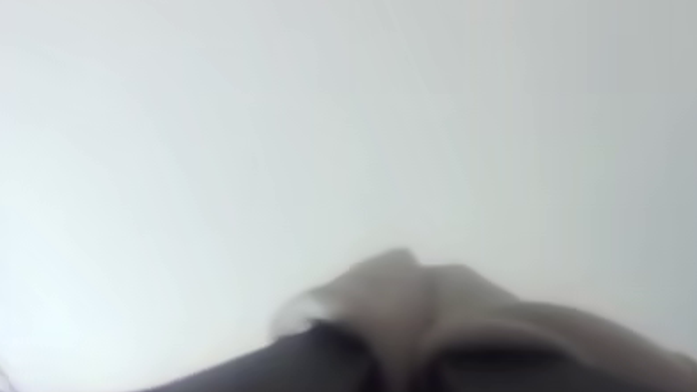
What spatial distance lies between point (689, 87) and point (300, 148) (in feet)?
1.221

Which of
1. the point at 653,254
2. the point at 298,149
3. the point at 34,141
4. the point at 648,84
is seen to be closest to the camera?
the point at 648,84

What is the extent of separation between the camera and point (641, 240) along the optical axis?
20.59 inches

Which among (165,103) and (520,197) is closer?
(520,197)

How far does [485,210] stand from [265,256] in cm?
26.3

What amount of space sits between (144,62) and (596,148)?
0.477 metres

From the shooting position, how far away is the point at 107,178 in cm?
73.9

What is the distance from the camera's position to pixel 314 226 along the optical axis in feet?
2.126

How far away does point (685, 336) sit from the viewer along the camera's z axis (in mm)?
548

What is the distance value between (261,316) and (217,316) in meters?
0.071

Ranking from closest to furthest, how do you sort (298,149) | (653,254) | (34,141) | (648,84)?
(648,84), (653,254), (298,149), (34,141)

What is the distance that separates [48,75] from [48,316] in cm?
45.4

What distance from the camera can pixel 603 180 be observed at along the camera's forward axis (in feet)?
1.679

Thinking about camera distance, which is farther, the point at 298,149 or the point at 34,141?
the point at 34,141

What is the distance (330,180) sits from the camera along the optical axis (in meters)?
0.615

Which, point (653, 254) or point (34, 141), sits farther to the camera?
point (34, 141)

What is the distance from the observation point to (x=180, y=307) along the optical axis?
2.600 ft

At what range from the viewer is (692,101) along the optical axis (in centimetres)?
45.2

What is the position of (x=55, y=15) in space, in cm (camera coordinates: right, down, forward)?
(-36.2, -21.3, 66.0)

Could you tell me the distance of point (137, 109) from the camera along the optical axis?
670mm

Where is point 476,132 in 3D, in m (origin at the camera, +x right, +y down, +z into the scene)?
(0.114, -0.057, 0.536)

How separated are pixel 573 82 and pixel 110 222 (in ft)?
1.964

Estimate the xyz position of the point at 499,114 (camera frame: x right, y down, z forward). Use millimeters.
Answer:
(132, -71, 521)
